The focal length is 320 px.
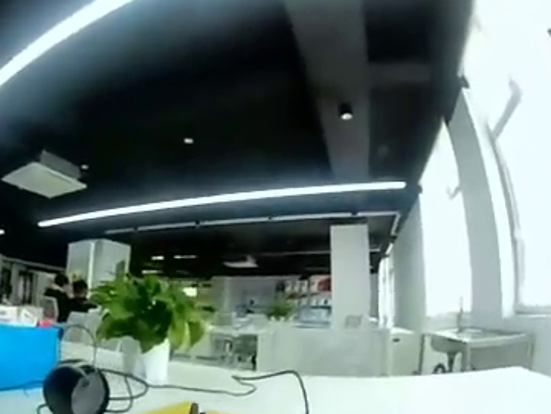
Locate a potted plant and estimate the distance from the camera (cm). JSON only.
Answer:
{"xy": [145, 310], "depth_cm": 77.6}

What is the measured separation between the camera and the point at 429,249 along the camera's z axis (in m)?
3.738

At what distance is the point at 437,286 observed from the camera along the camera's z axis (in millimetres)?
3359

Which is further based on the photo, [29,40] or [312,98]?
[312,98]

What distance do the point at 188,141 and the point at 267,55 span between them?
1.392 m

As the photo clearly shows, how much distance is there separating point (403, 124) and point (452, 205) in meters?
0.928

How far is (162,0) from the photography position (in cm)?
178.6

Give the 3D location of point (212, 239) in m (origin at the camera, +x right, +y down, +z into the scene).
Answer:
(-1.040, 0.533, 5.332)

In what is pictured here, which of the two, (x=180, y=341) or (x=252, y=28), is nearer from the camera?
(x=180, y=341)

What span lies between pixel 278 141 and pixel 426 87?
163.2 cm

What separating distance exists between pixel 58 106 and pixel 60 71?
52.1cm

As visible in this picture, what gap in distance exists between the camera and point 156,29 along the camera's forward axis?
2.009 m

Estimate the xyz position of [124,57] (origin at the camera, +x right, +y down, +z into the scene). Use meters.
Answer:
(-1.121, -1.239, 2.183)

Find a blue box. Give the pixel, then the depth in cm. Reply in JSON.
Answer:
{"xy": [6, 350], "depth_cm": 43.7}

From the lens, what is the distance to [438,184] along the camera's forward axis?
3352 millimetres

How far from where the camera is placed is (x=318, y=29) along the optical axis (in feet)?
6.551

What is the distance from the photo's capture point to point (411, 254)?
15.464 feet

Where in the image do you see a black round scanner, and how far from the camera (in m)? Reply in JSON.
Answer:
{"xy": [75, 411], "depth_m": 0.279}

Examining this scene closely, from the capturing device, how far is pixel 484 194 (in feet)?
6.765

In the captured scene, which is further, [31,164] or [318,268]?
[318,268]
